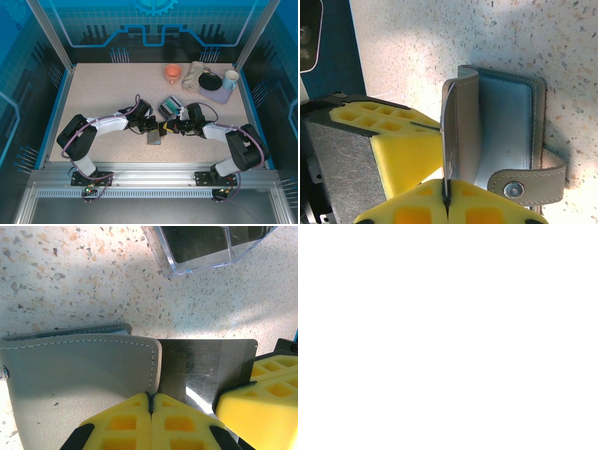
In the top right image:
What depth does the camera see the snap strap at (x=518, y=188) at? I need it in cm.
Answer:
11.5 cm
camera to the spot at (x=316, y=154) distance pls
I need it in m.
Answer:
0.115 m
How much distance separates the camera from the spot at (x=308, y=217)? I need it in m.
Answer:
0.135 m
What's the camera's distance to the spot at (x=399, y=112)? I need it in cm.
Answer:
14.1 cm
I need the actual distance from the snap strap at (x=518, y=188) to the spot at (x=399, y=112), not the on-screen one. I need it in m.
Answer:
0.075 m
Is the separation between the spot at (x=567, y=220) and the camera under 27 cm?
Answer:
yes
